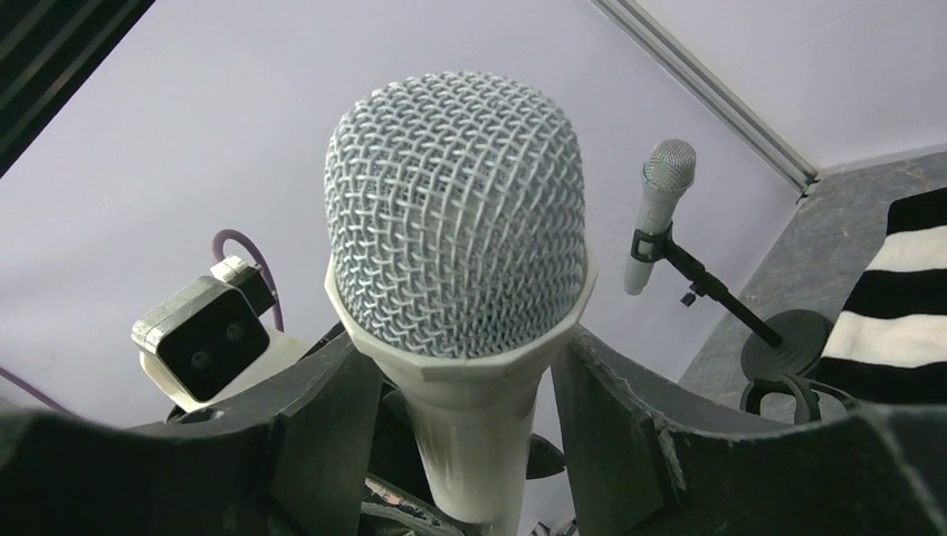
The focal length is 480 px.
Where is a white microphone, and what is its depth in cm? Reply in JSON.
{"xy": [461, 274], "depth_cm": 7.9}
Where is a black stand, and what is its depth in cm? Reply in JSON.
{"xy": [781, 354], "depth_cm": 55.6}
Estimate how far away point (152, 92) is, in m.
0.66
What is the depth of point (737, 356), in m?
0.64
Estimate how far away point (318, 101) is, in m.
0.69
